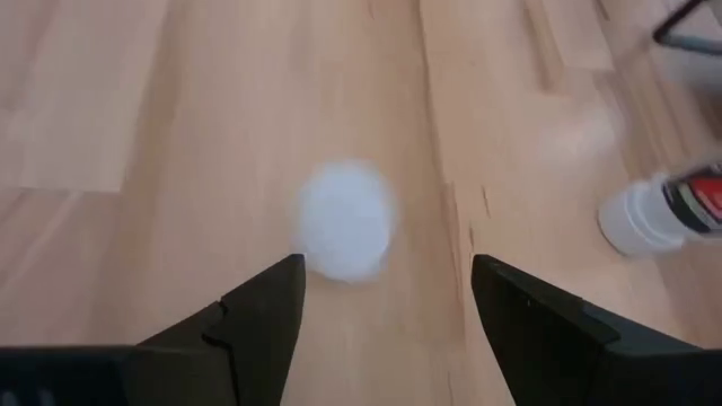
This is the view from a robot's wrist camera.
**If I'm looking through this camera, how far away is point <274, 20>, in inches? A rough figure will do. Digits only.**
8

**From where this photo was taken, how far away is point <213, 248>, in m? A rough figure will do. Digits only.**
0.14

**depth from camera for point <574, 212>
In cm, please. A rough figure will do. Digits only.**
18

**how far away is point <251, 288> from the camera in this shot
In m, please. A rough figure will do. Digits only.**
0.08

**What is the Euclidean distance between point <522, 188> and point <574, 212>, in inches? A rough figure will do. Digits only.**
1

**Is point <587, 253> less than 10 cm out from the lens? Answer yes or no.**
no

